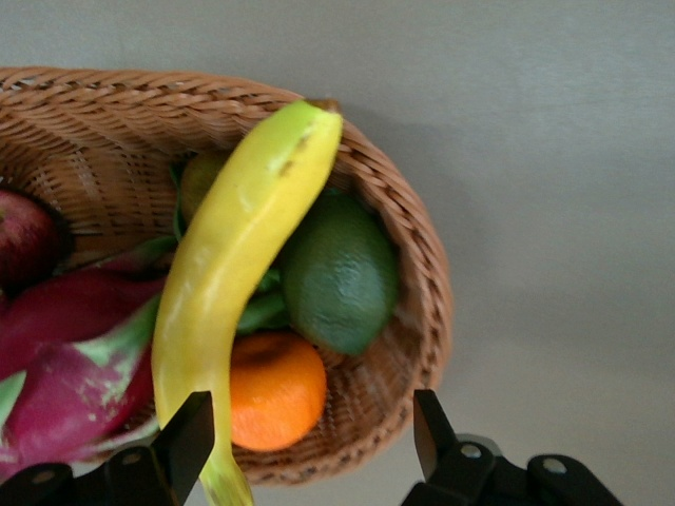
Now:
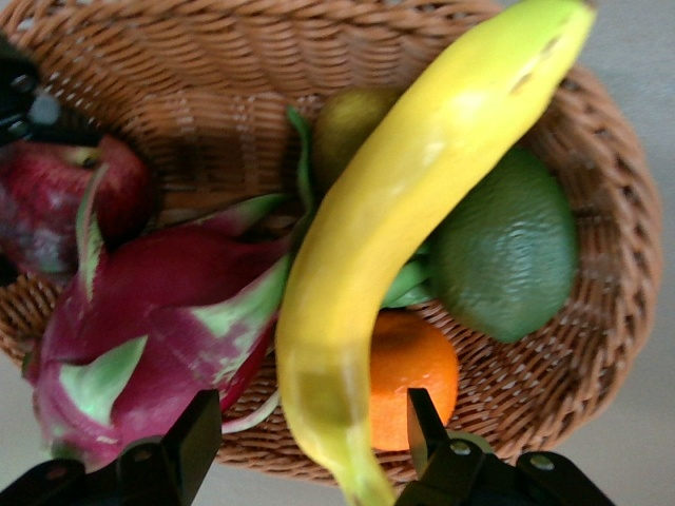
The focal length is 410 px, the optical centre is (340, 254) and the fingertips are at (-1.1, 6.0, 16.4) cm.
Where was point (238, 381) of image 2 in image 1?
[129, 400]
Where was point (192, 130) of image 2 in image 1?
[92, 183]
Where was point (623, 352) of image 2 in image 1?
[434, 358]
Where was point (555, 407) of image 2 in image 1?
[394, 404]
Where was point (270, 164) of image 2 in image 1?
[162, 211]
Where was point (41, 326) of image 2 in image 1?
out of view
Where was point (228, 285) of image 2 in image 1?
[110, 321]
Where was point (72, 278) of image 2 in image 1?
out of view
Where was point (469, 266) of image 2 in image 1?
[307, 294]
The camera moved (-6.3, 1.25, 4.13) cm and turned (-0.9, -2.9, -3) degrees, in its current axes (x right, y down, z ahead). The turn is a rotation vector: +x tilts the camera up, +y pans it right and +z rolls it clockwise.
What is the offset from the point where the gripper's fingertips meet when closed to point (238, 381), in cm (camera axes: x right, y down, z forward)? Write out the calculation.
Same point in image 1: (129, 400)
Lens distortion: small
With the camera's turn undone = (129, 400) rotated by (0.9, 2.9, 3) degrees = (149, 379)
Shift in x = 149 - 238 = -89 px
Pixels from centre = 149 - 340 = -191 px
Depth = (focal length * move right - pixels from centre * move ahead) / shift = (410 * (-6.3) - (-191) * 4.13) / (-89) = (-2583 - (-788.83)) / (-89) = -1794.17 / (-89) = 20.2 cm
Right of the camera = (x - centre x) * depth / focal length = (238 - 340) * 20.2 / 410 = -5.0 cm
Down from the camera = (y - centre y) * depth / focal length = (381 - 254) * 20.2 / 410 = 6.3 cm
From the fingertips = (right, down, depth) - fingertips = (-5.0, 6.3, 20.2) - (-1.1, 6.0, 16.4) = (-3.9, 0.3, 3.8) cm
Between the fingers? no
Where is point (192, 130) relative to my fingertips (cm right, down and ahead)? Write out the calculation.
Same point in image 1: (92, 183)
Lens distortion: small
With the camera's turn undone = (92, 183) rotated by (0.9, 2.9, 3) degrees = (123, 166)
Shift in x = 123 - 192 = -69 px
Pixels from centre = 123 - 340 = -217 px
Depth = (focal length * move right - pixels from centre * move ahead) / shift = (410 * (-6.3) - (-217) * 4.13) / (-69) = (-2583 - (-896.21)) / (-69) = -1686.79 / (-69) = 24.4 cm
Right of the camera ≈ -8.8 cm
Down from the camera ≈ -7.5 cm
From the fingertips = (right, down, depth) - fingertips = (-8.8, -7.5, 24.4) - (-1.1, 6.0, 16.4) = (-7.7, -13.5, 8.0) cm
Between the fingers? no
